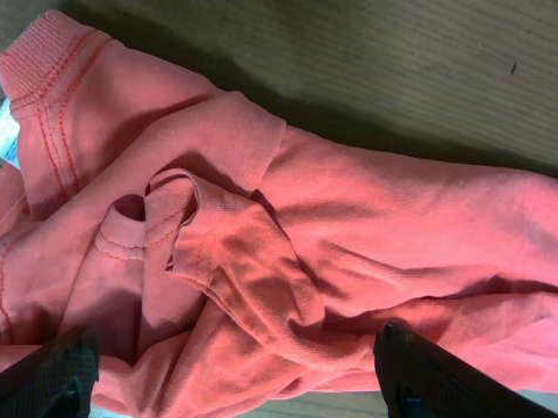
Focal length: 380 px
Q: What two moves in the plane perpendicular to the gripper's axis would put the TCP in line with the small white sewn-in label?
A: 3.9 inches left / 1.2 inches up.
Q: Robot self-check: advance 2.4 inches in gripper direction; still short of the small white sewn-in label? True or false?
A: True.
